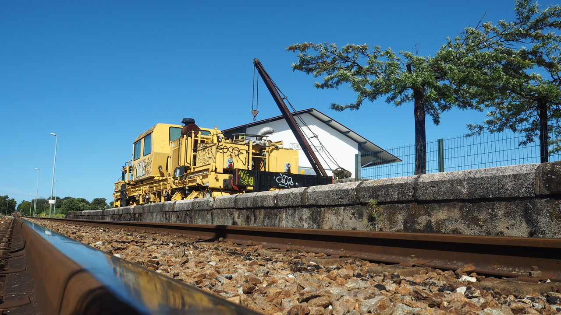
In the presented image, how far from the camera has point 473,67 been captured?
1481cm

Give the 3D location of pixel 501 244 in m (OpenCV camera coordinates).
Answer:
(1.52, 0.60, 2.85)

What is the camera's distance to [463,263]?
10.3ft

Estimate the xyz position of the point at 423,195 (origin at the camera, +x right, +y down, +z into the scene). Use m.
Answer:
(1.56, 0.42, 4.50)

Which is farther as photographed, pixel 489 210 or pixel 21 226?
pixel 21 226

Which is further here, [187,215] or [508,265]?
[187,215]

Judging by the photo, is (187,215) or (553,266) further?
(187,215)

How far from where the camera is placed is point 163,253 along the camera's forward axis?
456cm

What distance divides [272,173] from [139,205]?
4.83 meters

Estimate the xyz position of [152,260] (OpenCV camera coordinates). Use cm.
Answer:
(-113, 91, 364)

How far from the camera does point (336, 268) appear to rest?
10.7ft

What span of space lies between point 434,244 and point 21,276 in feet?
9.69

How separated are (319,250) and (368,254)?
687 millimetres

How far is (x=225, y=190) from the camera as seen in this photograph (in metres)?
11.6

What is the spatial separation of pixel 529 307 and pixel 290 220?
15.2 feet

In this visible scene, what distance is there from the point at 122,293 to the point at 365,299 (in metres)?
1.58

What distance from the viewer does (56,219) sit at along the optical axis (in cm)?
1995

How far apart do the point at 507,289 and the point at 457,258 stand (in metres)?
0.88

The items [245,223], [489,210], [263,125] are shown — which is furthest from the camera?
[263,125]

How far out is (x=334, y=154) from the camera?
125ft

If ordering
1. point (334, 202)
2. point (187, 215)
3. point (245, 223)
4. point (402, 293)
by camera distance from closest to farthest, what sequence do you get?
point (402, 293)
point (334, 202)
point (245, 223)
point (187, 215)

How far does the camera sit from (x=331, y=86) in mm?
17812

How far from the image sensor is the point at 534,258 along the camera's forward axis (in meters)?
2.73
